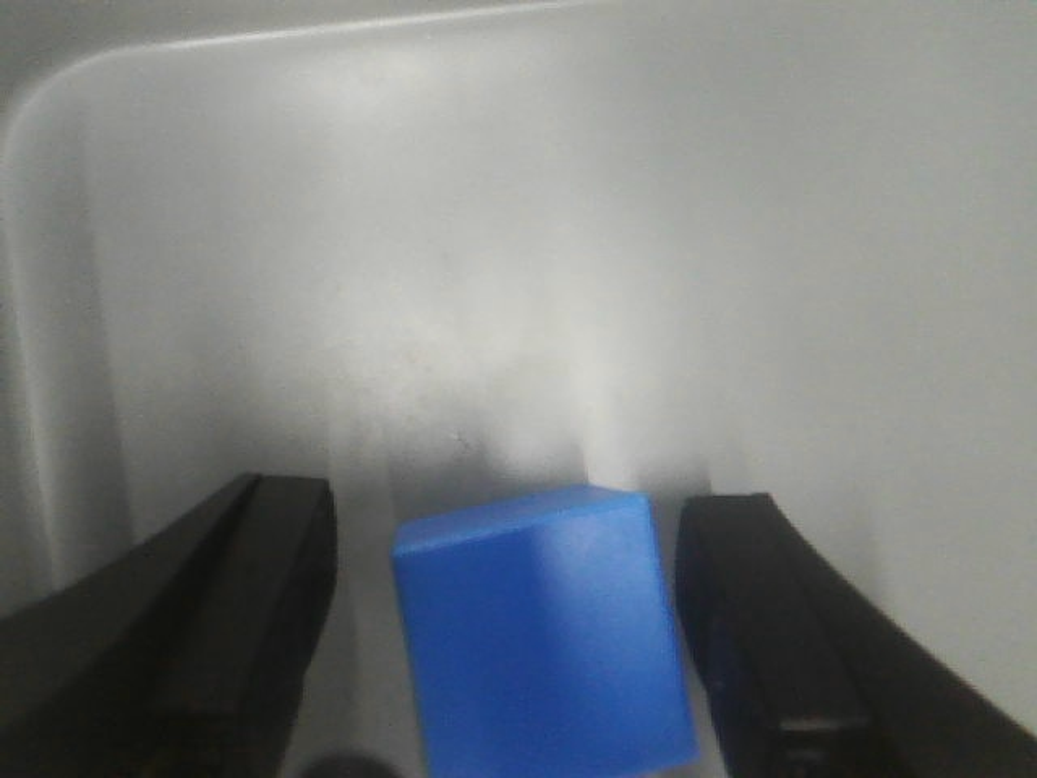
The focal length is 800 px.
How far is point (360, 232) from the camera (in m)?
0.136
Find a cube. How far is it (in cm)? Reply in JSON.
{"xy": [541, 632], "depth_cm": 10.6}
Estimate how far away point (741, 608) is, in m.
0.089
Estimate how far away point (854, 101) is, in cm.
14.6
